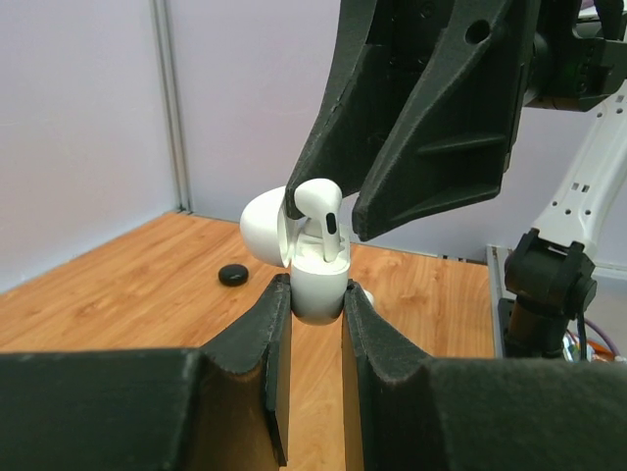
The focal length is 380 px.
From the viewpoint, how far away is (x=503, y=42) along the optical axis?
0.14 m

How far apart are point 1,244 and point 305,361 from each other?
0.72 m

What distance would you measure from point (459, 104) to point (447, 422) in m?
0.14

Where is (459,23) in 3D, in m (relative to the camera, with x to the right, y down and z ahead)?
(0.049, -0.076, 0.133)

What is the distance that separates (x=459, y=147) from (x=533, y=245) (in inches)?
13.96

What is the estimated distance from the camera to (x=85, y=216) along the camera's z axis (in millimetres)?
728

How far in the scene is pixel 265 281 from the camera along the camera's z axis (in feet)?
2.08

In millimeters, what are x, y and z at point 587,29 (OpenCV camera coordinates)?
(175, -136, 247)

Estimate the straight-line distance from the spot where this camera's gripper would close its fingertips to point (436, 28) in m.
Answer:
0.12

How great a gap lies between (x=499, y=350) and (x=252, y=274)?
392 mm

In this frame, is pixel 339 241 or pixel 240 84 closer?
pixel 339 241

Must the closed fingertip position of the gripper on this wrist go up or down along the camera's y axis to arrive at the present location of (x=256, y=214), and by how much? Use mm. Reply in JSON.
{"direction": "up", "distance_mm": 27}

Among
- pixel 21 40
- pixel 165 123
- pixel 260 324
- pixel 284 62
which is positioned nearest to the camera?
pixel 260 324

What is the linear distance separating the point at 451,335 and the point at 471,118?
0.42m

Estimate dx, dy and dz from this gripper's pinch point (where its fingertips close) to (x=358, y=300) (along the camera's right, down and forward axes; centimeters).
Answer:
(1.2, 0.0, -3.5)

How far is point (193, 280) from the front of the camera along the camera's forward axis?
632 millimetres

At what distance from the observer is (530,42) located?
144mm

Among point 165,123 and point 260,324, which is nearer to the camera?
point 260,324

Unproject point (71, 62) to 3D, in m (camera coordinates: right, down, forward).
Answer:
(-0.428, -0.303, 0.650)

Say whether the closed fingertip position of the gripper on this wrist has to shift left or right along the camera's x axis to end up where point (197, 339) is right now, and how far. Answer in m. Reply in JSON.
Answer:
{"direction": "left", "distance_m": 0.159}

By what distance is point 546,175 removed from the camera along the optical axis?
27.52 inches

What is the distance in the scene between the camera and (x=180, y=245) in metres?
0.75

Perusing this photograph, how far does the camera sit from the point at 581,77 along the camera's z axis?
9.28 inches

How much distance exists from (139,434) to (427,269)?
2.250ft

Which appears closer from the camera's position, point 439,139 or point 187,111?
point 439,139

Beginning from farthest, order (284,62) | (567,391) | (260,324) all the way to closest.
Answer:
(284,62) > (260,324) > (567,391)

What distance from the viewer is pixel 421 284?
635mm
